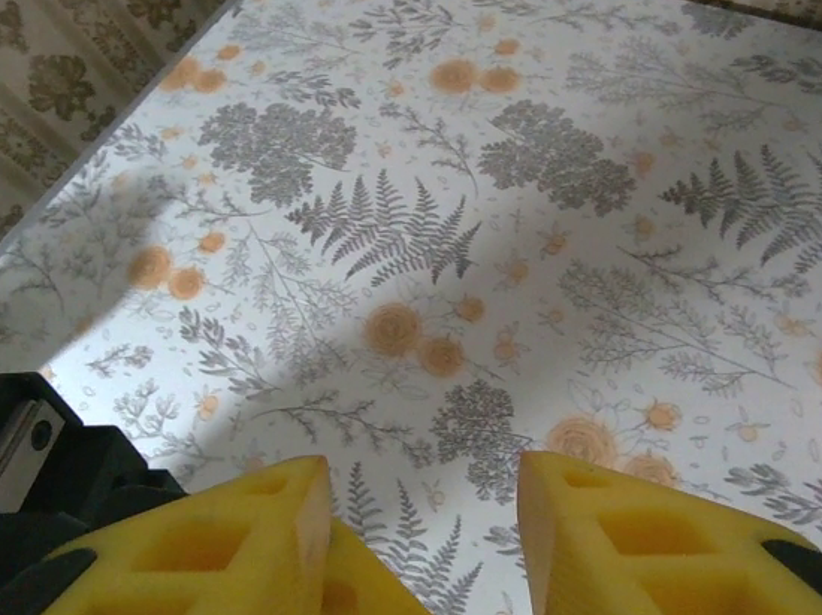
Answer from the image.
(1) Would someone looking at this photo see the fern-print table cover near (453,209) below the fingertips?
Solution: No.
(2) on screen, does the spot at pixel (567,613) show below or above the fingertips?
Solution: Below.
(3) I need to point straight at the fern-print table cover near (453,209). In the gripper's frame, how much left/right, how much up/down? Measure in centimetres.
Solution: Right by 3.0 centimeters, then down by 8.4 centimeters.
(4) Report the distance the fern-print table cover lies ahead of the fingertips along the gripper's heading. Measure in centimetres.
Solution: Roughly 35.6 centimeters.
